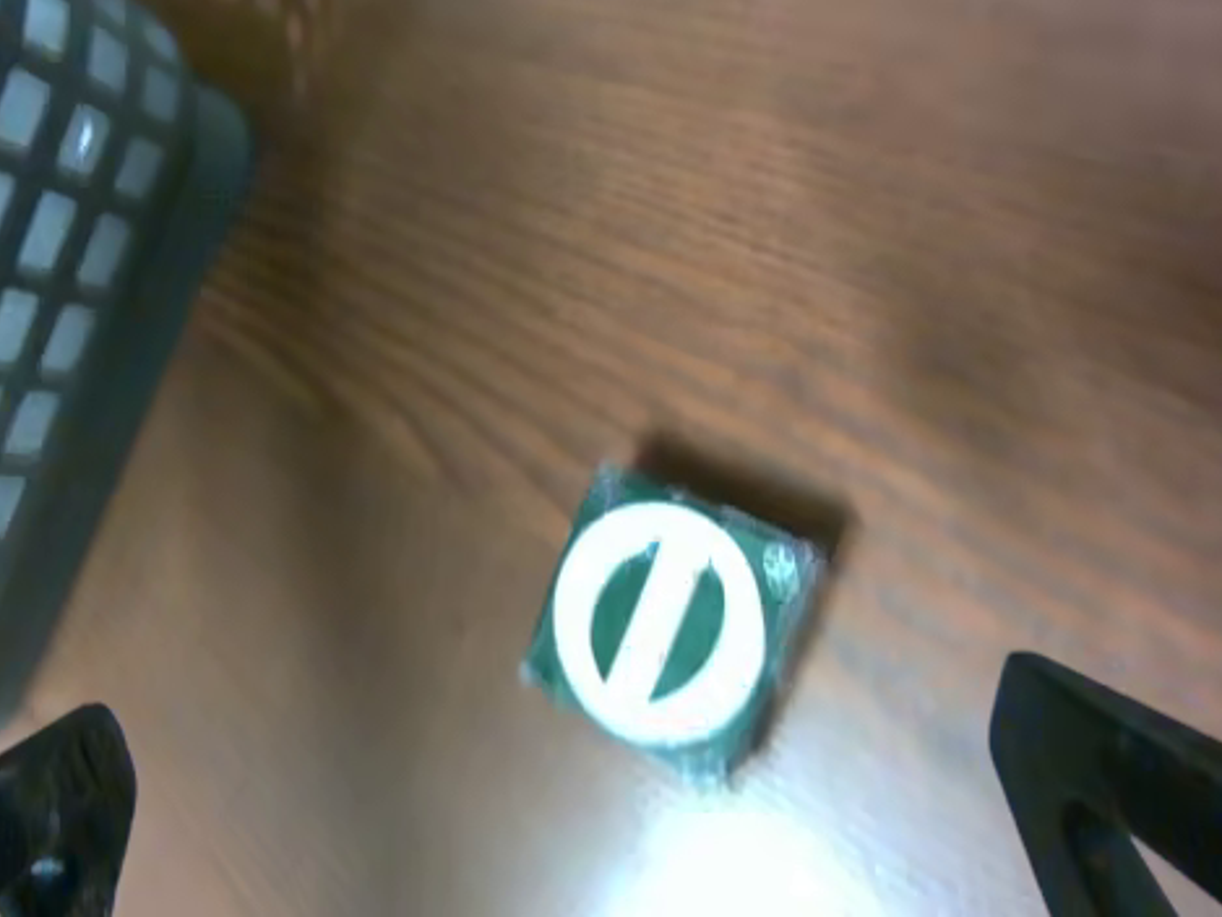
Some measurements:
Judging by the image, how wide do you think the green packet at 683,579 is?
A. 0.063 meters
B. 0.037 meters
A.
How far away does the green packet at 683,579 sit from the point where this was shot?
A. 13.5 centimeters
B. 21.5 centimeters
B.
